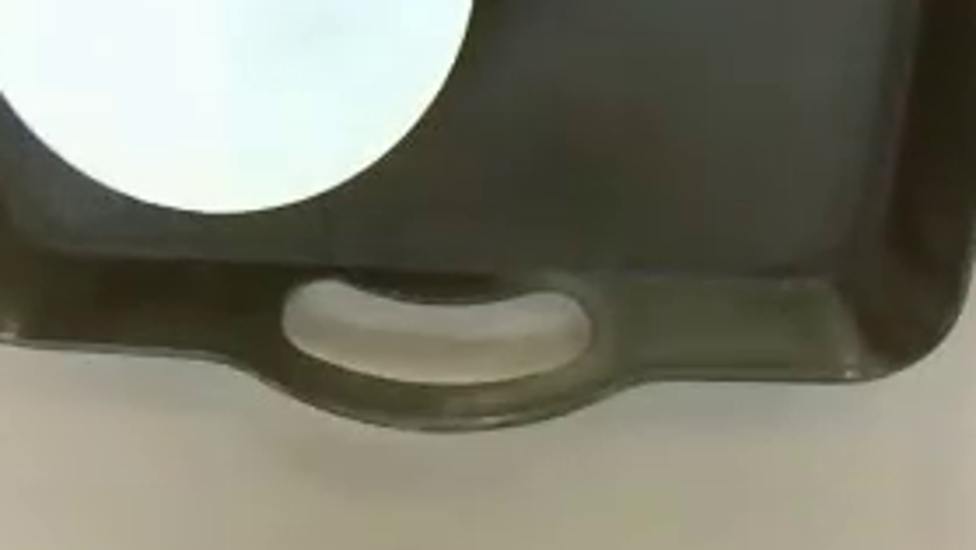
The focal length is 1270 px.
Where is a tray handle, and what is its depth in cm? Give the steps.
Location: (397, 362)
Edge pixels: (264, 353), (614, 359)
Size in the image = √((614 − 264)² + (359 − 353)²) = 350 px
True size ≈ 9.5 cm
Distance from the camera = focal length × true size / size in the image = 1270 × 9.5 / 350 = 34.5 cm
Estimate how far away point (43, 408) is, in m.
0.37
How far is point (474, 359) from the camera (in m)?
0.35
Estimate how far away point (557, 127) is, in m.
0.34
